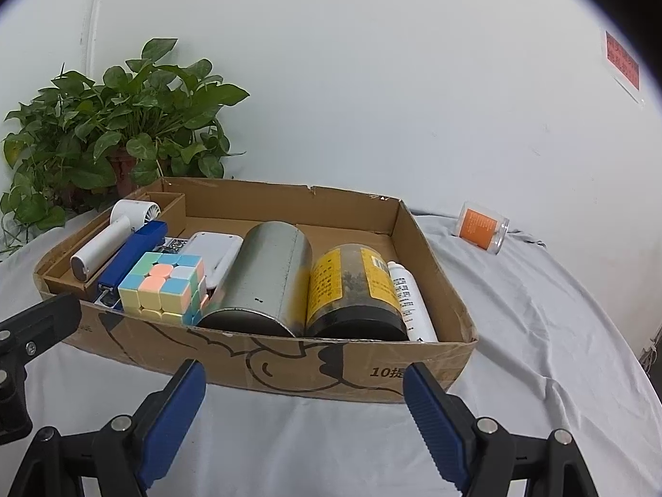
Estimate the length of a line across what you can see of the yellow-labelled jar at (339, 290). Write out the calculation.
True size ≈ 7.3 cm
Endpoints: (308, 289), (395, 293)
Size in pixels = √((395 − 308)² + (293 − 289)²) = 87 px
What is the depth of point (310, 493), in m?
0.17
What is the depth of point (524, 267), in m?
0.49
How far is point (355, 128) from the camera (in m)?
0.56
